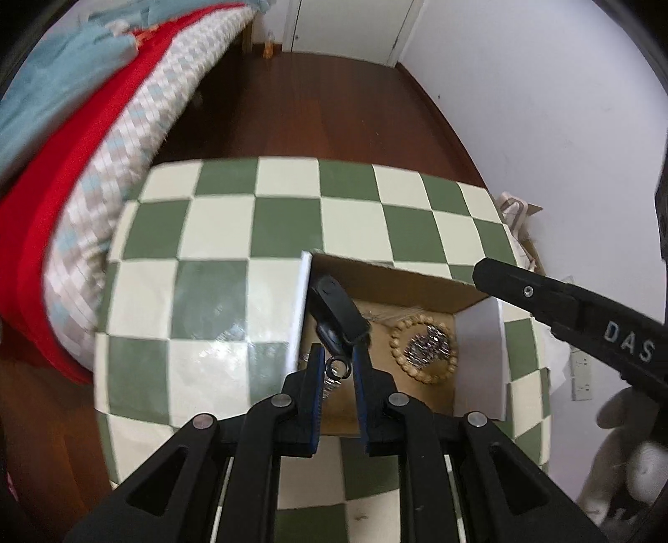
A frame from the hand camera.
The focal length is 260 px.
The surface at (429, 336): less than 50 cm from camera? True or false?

True.

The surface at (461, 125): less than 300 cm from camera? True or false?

True.

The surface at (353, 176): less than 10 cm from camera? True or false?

False.

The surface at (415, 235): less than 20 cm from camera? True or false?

False.

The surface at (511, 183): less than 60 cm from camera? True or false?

False.

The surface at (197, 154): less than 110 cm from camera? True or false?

True.

